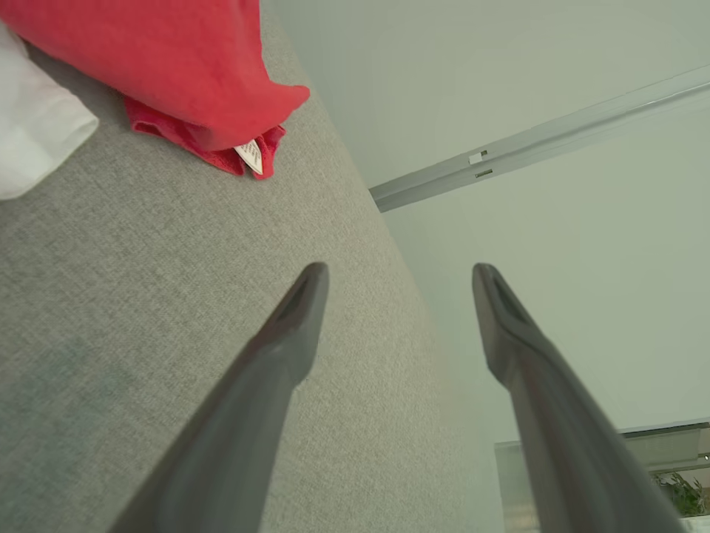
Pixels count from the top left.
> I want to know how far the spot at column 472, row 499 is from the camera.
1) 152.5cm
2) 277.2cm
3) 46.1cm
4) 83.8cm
3
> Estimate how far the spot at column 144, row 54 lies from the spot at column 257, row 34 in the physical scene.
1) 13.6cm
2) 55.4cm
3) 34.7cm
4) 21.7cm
1
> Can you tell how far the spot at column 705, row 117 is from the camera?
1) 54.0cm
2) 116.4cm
1
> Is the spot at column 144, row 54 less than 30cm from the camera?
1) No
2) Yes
2
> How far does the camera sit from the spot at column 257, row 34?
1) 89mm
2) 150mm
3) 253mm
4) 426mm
3
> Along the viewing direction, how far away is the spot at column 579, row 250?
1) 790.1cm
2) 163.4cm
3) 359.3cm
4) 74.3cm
4
